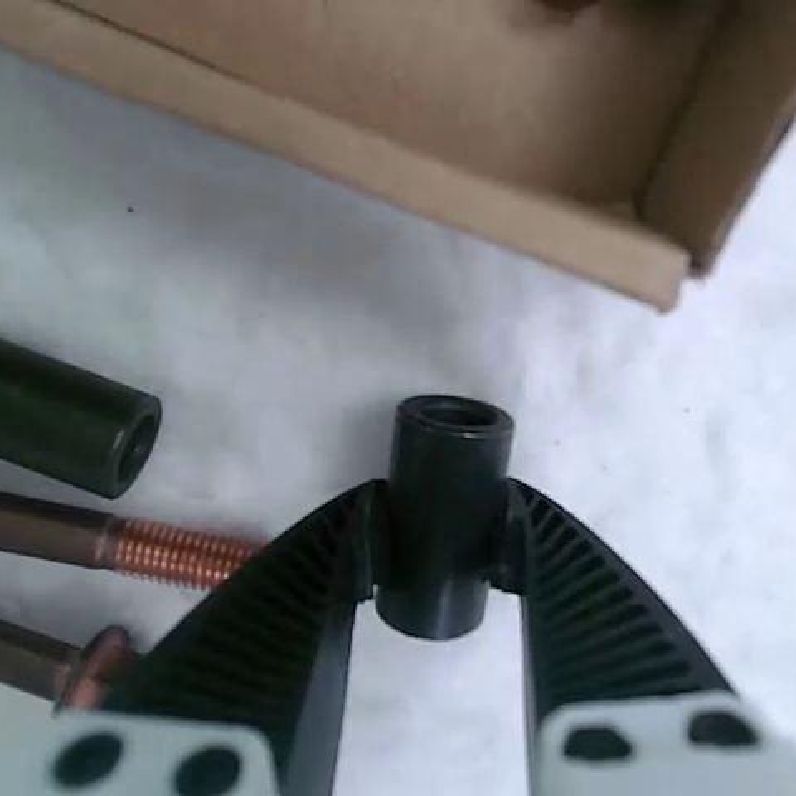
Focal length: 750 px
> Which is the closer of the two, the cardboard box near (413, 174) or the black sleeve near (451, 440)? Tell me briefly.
The cardboard box is closest.
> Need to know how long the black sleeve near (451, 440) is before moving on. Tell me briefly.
It's about 38 millimeters long.
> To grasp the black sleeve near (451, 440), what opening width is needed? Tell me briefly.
About 17 millimeters, judging by the image.
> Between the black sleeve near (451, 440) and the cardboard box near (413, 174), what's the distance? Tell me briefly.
The distance is about 47 millimeters.
